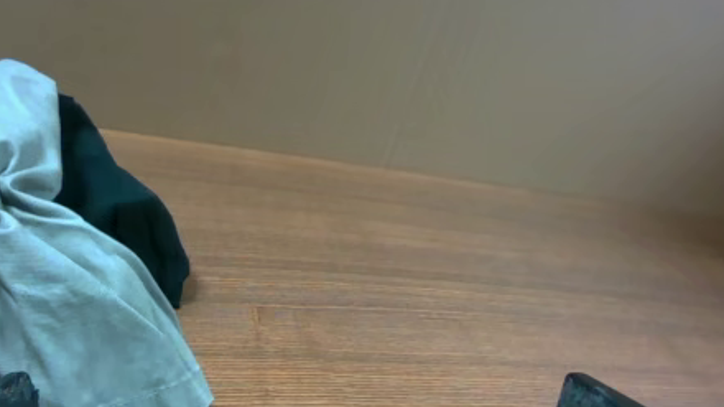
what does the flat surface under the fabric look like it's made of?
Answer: Wood or wood-grain laminate
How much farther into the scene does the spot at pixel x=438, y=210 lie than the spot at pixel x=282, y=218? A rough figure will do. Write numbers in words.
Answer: twelve centimetres
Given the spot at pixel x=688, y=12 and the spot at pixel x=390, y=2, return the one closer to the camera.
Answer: the spot at pixel x=390, y=2
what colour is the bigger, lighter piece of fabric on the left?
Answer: It's a pale grey with a slight blue-green tint.
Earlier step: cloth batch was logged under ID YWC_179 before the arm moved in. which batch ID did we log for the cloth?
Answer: The cloth batch was logged as YWC_179.
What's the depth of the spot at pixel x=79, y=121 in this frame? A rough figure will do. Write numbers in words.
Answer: thirty-five centimetres
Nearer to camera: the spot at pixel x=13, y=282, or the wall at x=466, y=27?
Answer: the spot at pixel x=13, y=282
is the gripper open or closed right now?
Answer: The gripper is open, with its tips far apart at the bottom left and right.
